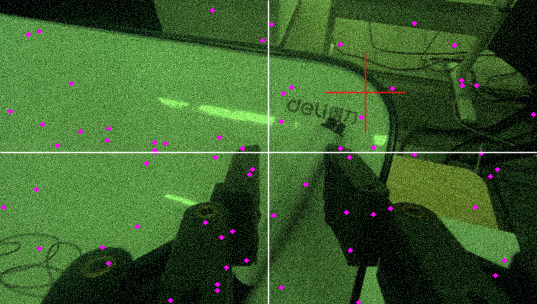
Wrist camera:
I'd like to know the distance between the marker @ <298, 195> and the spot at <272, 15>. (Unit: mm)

Estimated: 1606 mm.

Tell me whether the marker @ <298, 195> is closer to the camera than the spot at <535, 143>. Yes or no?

Yes

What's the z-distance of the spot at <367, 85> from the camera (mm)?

I'd say 114 mm.

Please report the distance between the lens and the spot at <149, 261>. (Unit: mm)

It's about 65 mm away.

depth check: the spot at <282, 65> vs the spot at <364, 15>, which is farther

I think the spot at <364, 15>.

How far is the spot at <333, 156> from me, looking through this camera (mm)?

Approximately 89 mm.

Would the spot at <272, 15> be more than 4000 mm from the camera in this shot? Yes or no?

No

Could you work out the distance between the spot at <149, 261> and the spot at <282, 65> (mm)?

Estimated: 91 mm.

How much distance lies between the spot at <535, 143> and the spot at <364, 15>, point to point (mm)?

Somewhere around 946 mm.

